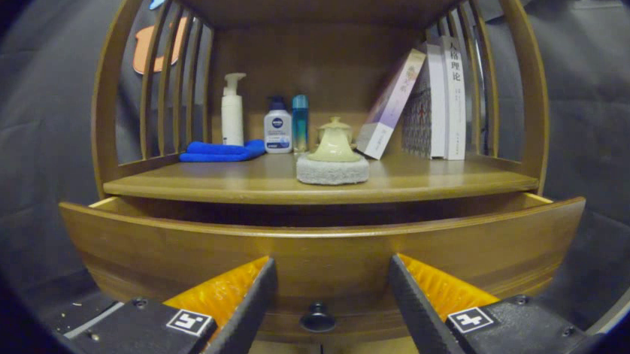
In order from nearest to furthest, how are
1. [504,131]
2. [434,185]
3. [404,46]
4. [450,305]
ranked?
[450,305] → [434,185] → [404,46] → [504,131]

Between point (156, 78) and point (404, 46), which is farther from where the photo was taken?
point (156, 78)

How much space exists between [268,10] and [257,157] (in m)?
0.39

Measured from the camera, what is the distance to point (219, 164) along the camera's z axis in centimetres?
38.4

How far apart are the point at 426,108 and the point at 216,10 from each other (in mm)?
512

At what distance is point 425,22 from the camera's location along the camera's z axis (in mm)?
445

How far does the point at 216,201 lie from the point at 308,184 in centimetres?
9.5

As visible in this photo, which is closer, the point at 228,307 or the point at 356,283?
the point at 228,307

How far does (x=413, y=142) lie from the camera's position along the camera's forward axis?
1.604ft

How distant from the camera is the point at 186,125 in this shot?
458 millimetres

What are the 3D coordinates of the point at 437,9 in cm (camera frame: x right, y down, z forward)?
(26.1, -42.2, 36.4)

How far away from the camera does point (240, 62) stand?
530 mm

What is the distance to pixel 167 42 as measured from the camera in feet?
1.07

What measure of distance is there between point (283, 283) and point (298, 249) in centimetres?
3.3

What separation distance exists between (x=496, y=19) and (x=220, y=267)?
1.27 m

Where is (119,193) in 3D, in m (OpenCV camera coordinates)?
(-0.235, 0.024, 0.224)

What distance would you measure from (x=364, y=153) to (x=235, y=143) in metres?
0.26

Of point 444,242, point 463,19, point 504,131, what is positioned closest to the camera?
point 444,242

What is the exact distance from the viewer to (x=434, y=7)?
36.1 cm

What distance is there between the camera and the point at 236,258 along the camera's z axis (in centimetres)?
14.2

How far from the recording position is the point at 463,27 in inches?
12.36

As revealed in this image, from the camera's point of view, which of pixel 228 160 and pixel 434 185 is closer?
pixel 434 185

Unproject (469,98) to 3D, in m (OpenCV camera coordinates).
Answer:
(0.292, -0.172, 0.378)
